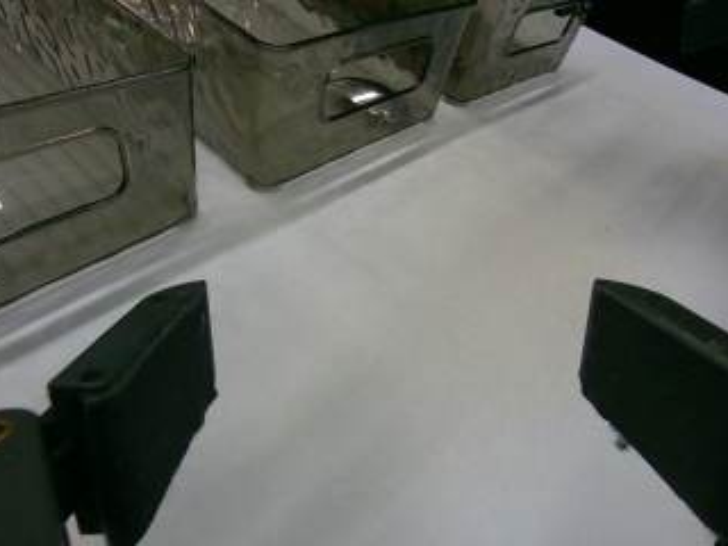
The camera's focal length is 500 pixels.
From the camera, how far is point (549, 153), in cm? Looks like 33.8 centimeters.
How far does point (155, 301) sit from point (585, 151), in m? Around 0.339 meters.
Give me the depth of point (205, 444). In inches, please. 6.5 inches from the camera.
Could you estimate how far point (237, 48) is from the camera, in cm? Its depth is about 20.6 centimeters.
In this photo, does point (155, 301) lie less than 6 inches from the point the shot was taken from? yes
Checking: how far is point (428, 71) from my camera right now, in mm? 291 millimeters from the camera.
